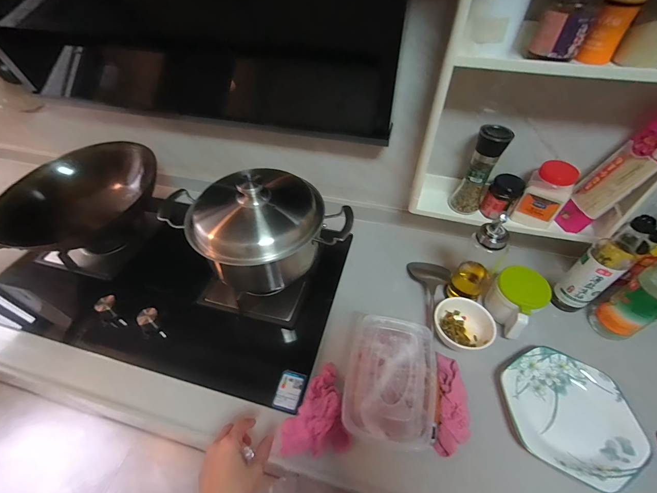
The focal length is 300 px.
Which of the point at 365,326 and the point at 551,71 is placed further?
the point at 365,326

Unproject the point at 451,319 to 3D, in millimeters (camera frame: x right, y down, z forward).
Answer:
(261, 154, 644)

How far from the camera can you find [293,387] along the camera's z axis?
0.56 m

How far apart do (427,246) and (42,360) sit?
2.947 ft

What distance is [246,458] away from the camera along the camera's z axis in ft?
1.32

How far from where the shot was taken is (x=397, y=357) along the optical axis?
547 mm

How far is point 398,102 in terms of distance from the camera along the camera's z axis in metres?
0.63

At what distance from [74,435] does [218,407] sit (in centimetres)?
127.3

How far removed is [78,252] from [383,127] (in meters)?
0.85

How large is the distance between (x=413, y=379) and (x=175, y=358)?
101.4cm

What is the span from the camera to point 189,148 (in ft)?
2.88

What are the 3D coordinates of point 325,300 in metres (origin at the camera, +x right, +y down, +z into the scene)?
(-0.008, 0.145, 0.827)

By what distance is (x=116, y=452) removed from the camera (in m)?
1.27

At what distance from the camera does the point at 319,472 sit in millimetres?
485

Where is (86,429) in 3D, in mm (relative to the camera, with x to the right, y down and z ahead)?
(-1048, 791, 1323)

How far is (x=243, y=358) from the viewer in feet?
3.79

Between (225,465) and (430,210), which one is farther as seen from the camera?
(430,210)

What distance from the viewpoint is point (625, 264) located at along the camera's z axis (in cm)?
57.9

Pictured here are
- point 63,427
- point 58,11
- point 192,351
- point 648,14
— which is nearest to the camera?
point 648,14

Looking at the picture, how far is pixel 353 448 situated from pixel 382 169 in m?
0.59

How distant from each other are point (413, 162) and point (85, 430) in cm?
171.1

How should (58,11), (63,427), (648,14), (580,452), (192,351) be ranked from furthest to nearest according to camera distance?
(58,11) → (63,427) → (192,351) → (580,452) → (648,14)

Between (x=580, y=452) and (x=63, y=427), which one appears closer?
(x=580, y=452)
